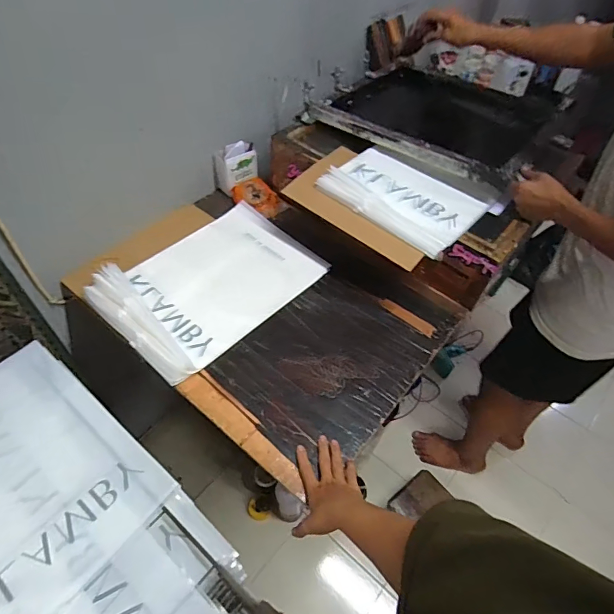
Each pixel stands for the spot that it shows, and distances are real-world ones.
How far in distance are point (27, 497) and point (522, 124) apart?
1.319 meters

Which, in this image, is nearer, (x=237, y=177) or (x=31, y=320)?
(x=31, y=320)

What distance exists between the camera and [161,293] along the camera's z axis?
0.919 metres

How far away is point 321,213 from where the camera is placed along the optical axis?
920mm

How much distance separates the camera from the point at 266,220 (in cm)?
108.3

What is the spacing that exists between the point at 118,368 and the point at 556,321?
3.910 ft

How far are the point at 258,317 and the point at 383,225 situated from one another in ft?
1.036

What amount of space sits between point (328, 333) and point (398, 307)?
172 millimetres

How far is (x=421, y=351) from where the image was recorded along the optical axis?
0.867 m

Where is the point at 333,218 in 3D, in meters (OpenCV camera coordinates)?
(0.057, -0.187, 0.912)

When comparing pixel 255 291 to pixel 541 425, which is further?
pixel 541 425

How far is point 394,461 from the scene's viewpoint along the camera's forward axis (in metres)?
1.498

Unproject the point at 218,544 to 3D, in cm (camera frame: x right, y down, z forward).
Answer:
(-13.1, 35.2, 64.0)

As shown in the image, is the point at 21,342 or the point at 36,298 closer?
the point at 21,342

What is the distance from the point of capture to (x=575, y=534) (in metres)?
1.491

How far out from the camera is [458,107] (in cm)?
120.4

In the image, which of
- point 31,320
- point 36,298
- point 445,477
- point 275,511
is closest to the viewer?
point 31,320

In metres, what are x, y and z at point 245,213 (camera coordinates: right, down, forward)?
(-0.155, -0.237, 1.091)

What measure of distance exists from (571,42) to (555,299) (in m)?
0.772

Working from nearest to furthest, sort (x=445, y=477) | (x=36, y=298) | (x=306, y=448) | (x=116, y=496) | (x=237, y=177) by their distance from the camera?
(x=116, y=496)
(x=306, y=448)
(x=36, y=298)
(x=237, y=177)
(x=445, y=477)

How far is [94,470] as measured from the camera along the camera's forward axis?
0.645 metres

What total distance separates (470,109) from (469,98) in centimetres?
3.1

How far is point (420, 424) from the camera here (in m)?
1.611
